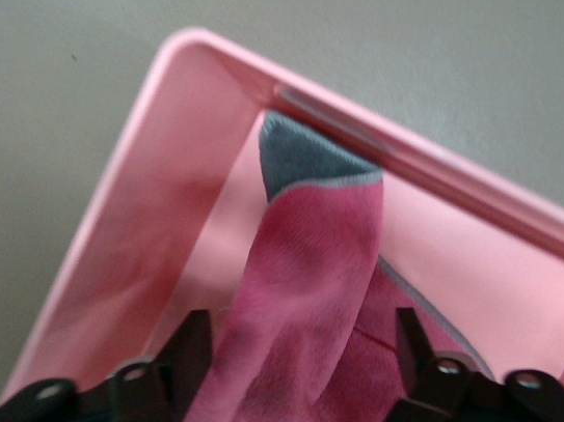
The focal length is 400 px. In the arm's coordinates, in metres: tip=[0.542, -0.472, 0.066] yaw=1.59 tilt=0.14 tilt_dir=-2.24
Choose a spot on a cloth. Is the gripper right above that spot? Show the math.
Cloth: at (305, 339)
Spot straight below the gripper: (312, 301)
Offset right in the picture: about -0.003 m
Offset up in the picture: about -0.018 m
Picture right, in the arm's axes = (cos(yaw), sin(yaw)) = (cos(1.59), sin(1.59)) = (-0.019, 1.000)
Picture up, in the arm's axes = (-sin(yaw), cos(yaw)) = (-1.000, -0.019)
Move = offset right * picture right + offset up * picture up = -0.003 * (-0.019, 1.000) + (-0.018) * (-1.000, -0.019) = (0.018, -0.003) m
Goal = tip + move = (0.542, -0.472) + (0.018, -0.003) = (0.560, -0.475) m
Distance to move = sqrt(0.018^2 + (-0.003)^2) = 0.018 m
Lined up (within 0.02 m)? 0.018 < 0.02, so yes
